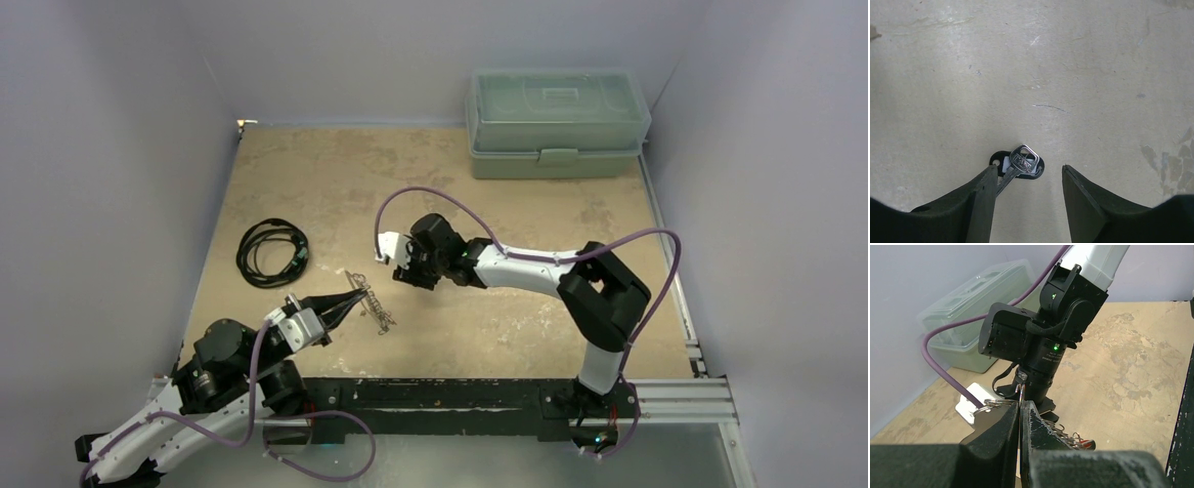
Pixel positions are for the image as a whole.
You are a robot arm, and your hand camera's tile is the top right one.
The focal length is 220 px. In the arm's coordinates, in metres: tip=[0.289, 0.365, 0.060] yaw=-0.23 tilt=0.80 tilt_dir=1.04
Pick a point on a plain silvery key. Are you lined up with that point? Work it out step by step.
Plain silvery key: pixel (1021, 161)
Spot straight below the gripper: (1016, 151)
Error right in the image ≈ 0.004 m
Error up in the image ≈ -0.009 m
Image right, in the arm's axes = (cos(yaw), sin(yaw)) = (cos(-0.23), sin(-0.23)) = (0.974, -0.228)
Image up, in the arm's axes = (-sin(yaw), cos(yaw)) = (0.228, 0.974)
Move = error right · image right + error up · image up = 0.004 · (0.974, -0.228) + (-0.009) · (0.228, 0.974) = (0.002, -0.010) m
Target = tip + move = (0.289, 0.365) + (0.002, -0.010) = (0.291, 0.355) m
Length of the move = √(0.002² + (-0.010)²) = 0.010 m
Lined up (within 0.02 m)? 0.010 < 0.02, so yes
